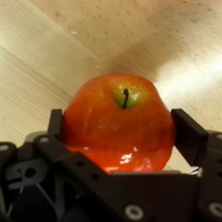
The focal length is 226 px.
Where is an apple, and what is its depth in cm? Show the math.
Pixel: (125, 138)
Edge pixels: (62, 123), (173, 123)
Span in pixels = 173 - 62 = 111 px
True span ≈ 6.9 cm
Distance = focal length × true span / span in pixels = 226 × 6.9 / 111 = 14.0 cm
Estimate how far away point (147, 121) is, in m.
0.14
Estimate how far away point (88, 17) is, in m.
0.17
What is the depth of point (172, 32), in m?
0.16
